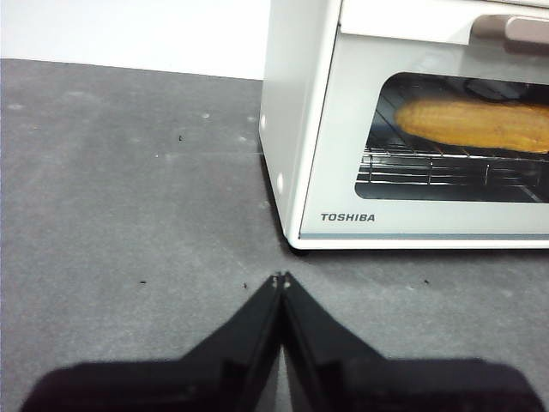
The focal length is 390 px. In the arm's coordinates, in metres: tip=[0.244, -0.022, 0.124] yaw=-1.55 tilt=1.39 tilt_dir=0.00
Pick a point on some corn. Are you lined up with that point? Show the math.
Corn: pixel (515, 126)
Where the gripper would land if it went straight down: below the picture
Gap right in the picture ≈ 0.153 m
Gap up in the picture ≈ 0.161 m
Picture right, in the arm's axes = (cos(yaw), sin(yaw)) = (cos(-1.55), sin(-1.55)) = (0.021, -1.000)
Picture up, in the arm's axes = (-sin(yaw), cos(yaw)) = (1.000, 0.021)
Move = gap right · picture right + gap up · picture up = 0.153 · (0.021, -1.000) + 0.161 · (1.000, 0.021) = (0.164, -0.150) m
Goal = tip + move = (0.244, -0.022) + (0.164, -0.150) = (0.408, -0.172) m
Distance to move = √(0.164² + (-0.150)²) = 0.222 m
Lined up (within 0.02 m)? 0.222 ≥ 0.02, so no
